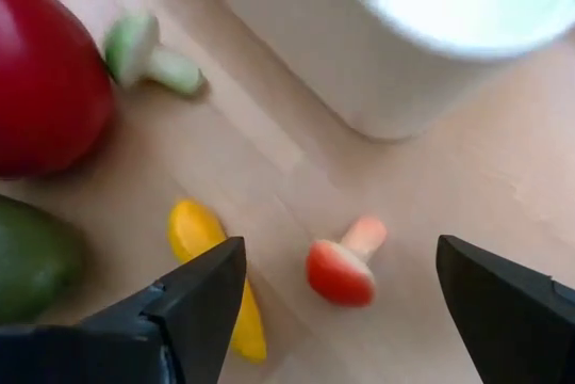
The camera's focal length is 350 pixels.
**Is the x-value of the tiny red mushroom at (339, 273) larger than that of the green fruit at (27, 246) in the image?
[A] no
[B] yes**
B

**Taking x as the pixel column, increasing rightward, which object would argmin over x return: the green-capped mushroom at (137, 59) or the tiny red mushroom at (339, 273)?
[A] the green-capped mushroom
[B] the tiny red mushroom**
A

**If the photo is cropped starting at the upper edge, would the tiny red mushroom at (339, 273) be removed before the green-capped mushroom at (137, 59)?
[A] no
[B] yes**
A

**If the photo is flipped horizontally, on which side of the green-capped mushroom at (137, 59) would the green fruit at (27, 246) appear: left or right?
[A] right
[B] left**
A

